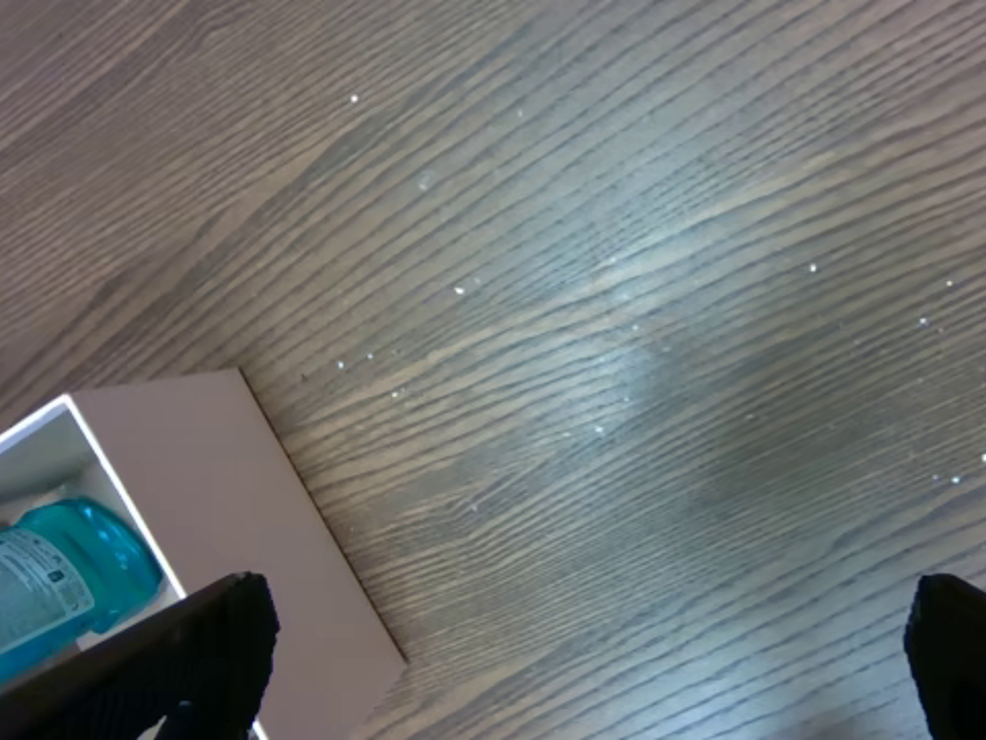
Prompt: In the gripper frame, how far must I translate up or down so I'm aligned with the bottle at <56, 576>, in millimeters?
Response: 162 mm down

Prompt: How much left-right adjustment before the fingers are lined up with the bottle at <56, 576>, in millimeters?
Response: 265 mm left

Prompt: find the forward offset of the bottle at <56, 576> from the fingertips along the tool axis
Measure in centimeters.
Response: 18 cm

